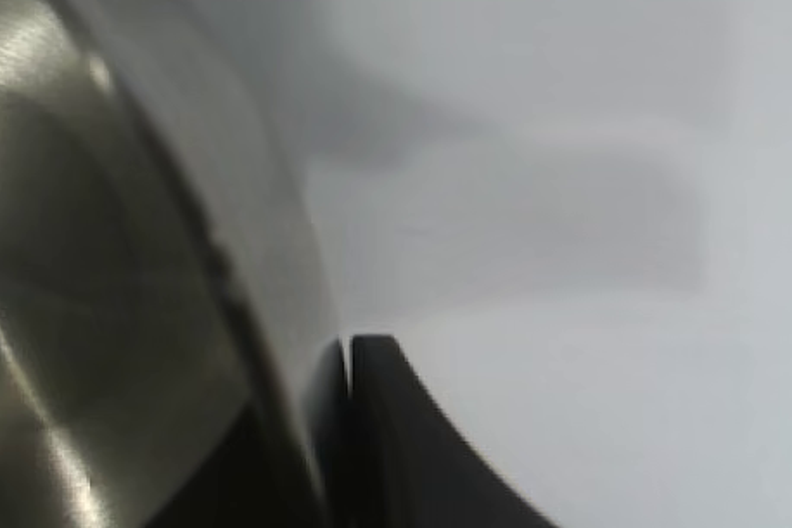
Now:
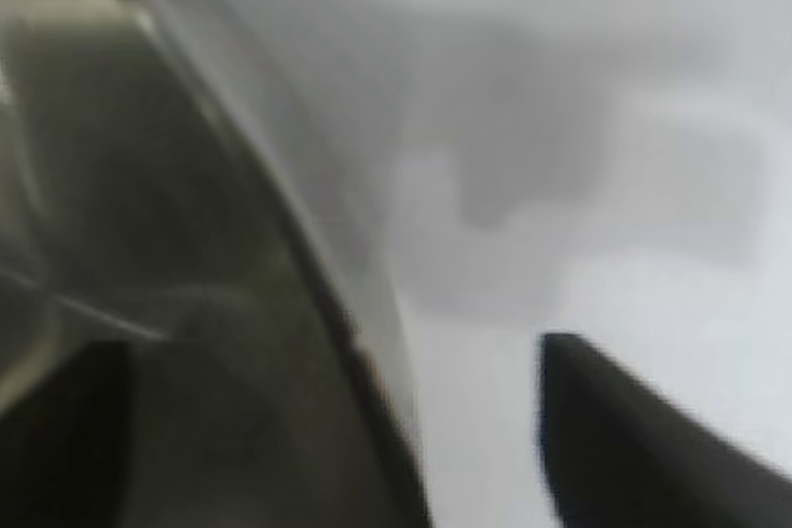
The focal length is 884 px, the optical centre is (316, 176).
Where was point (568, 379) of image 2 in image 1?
on the gripper
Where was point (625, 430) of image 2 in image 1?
on the gripper
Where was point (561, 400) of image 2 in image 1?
on the gripper
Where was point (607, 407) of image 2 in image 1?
on the gripper
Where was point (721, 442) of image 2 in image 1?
on the gripper
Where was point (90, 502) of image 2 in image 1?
on the gripper
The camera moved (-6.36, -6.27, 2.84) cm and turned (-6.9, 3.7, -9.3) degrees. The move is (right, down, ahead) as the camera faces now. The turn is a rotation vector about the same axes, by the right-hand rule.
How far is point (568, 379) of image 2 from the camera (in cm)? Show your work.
Same point in image 1: it moves with the camera, so can't triangulate
Estimated depth ≈ 11.0 cm
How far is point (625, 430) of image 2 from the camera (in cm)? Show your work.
Same point in image 1: it moves with the camera, so can't triangulate
Estimated depth ≈ 9.4 cm
